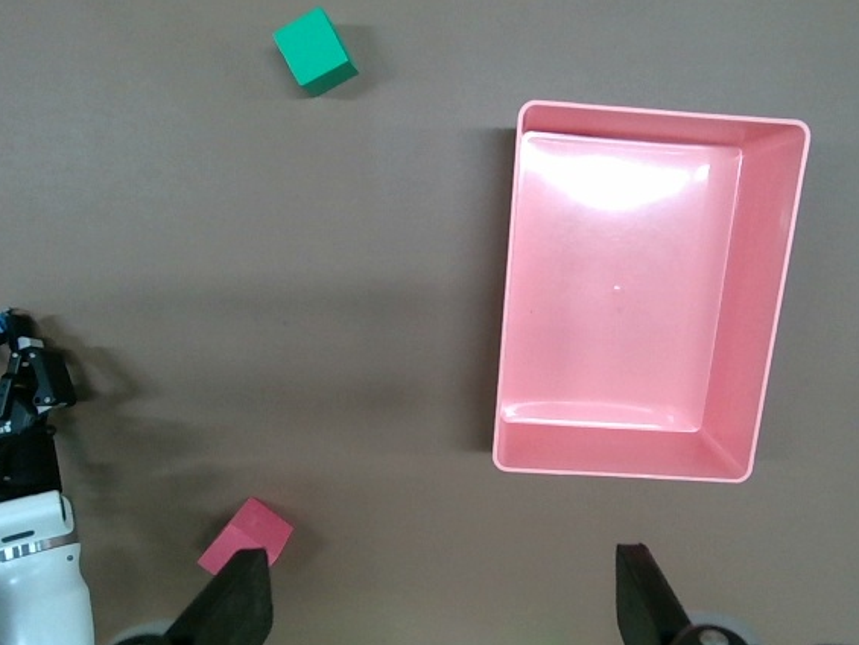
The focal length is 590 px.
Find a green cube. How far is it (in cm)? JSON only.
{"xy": [307, 41], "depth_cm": 50.3}
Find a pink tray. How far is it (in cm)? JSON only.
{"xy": [652, 231], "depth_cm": 59.1}
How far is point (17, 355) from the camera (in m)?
0.55
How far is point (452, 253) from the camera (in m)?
0.59
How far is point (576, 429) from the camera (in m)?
0.63
